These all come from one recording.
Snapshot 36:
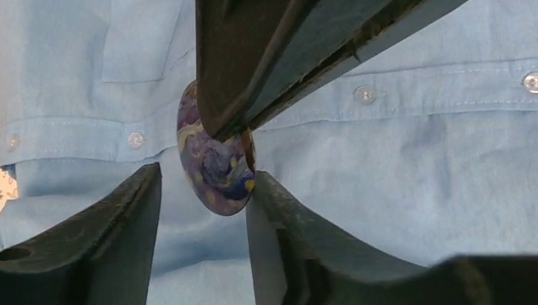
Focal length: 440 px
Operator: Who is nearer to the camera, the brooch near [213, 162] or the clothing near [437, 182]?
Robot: The brooch.
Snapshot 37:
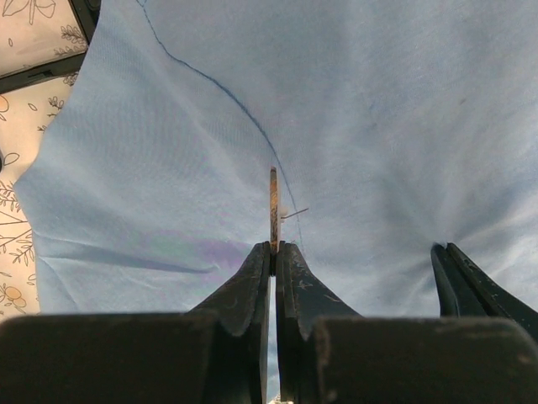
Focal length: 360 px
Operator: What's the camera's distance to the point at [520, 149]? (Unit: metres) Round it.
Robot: The depth is 0.17 meters.
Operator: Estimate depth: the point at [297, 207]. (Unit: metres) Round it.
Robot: Roughly 0.19 meters.
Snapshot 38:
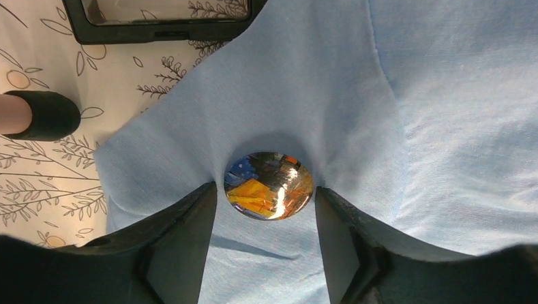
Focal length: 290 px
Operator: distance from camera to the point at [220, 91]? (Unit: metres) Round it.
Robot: About 0.12 meters.
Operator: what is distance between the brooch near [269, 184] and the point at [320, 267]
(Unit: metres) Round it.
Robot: I'd say 0.06 meters.
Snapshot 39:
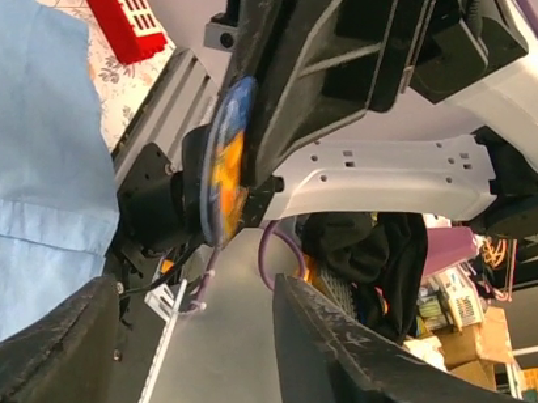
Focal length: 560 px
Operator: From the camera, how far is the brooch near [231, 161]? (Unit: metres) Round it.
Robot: Its depth is about 0.14 meters.
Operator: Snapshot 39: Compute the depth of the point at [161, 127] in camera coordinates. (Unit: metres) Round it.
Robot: The camera is 0.62 meters from the point at [161, 127].
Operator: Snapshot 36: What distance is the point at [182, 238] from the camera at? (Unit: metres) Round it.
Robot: Estimated at 0.25 meters.
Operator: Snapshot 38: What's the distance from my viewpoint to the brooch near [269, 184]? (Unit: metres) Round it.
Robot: Close to 0.14 meters.
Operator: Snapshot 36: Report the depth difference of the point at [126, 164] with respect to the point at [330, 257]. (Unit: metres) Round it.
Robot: Looks like 0.21 meters.
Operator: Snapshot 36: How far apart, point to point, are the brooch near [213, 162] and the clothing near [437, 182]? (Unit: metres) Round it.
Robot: About 0.19 meters apart.
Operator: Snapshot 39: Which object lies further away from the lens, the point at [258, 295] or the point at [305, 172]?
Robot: The point at [258, 295] is further away.
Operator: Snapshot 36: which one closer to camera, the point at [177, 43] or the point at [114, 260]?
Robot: The point at [114, 260], by the look of it.
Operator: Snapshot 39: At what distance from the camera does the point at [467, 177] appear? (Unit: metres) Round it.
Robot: About 0.48 meters from the camera.
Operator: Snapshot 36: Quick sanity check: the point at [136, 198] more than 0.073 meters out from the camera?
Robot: Yes.
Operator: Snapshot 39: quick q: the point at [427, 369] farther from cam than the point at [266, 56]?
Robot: No.
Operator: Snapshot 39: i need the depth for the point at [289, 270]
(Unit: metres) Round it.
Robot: Roughly 0.77 meters from the viewpoint.
